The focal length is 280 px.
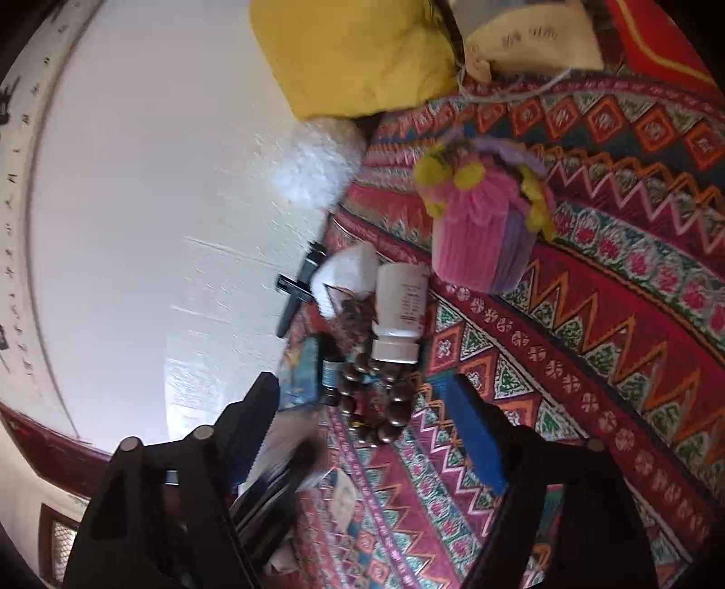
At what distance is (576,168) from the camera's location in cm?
11.7

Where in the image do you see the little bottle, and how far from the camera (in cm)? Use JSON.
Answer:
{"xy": [401, 313], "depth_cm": 21.0}

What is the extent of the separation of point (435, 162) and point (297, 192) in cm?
37.7

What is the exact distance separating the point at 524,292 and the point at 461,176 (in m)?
0.08

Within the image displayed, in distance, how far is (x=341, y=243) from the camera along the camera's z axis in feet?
1.34

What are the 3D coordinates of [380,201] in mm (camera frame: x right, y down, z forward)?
(27, -122, 329)

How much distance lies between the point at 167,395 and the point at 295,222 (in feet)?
2.08

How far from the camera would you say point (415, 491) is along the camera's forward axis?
0.582 feet

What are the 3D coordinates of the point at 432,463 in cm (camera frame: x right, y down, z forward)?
(5.4, 11.8, 17.4)

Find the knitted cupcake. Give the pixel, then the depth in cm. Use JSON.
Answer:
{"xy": [485, 227], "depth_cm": 12.4}

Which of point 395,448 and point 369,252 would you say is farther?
point 369,252

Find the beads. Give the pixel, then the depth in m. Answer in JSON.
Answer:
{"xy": [385, 399], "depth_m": 0.239}

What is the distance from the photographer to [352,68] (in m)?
0.28

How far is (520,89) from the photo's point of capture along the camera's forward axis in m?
0.15

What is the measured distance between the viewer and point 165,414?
2.248 feet

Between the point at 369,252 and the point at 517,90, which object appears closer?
the point at 517,90

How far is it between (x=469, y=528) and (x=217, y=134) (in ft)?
2.15

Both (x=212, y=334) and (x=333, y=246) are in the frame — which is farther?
(x=212, y=334)

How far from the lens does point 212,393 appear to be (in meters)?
0.70

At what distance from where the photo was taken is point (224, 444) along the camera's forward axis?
6.6cm
